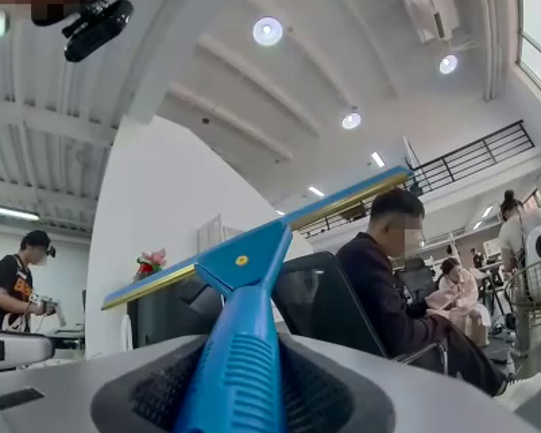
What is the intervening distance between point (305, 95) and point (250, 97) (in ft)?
5.596

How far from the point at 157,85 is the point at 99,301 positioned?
1.599 metres

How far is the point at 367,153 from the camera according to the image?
6271 mm

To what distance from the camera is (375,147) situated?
241.73 inches

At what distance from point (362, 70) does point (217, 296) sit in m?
6.909

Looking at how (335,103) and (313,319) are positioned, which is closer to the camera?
(313,319)

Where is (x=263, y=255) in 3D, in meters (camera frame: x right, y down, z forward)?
(-0.004, 0.027, 0.139)

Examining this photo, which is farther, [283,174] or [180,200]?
[283,174]

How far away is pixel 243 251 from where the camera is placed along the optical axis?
0.476 feet

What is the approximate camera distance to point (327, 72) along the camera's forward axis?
5.140m

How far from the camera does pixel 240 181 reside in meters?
3.835

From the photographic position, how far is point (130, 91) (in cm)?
147.8

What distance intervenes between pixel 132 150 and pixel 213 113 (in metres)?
4.693

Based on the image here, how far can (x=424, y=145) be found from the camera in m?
5.308

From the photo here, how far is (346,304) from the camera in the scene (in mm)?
516

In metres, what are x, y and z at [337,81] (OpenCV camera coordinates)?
(2.055, -3.968, 5.467)

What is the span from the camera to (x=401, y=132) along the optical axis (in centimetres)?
568.2

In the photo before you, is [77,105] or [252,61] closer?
[77,105]

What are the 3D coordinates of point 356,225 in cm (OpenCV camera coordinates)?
(257.2, 25.5, 595.6)

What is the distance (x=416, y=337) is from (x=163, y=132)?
347.9cm

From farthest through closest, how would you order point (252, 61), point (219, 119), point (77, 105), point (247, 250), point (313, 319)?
point (219, 119), point (252, 61), point (77, 105), point (313, 319), point (247, 250)

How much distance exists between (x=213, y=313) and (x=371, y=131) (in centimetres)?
715.2

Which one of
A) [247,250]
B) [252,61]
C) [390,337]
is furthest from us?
[252,61]
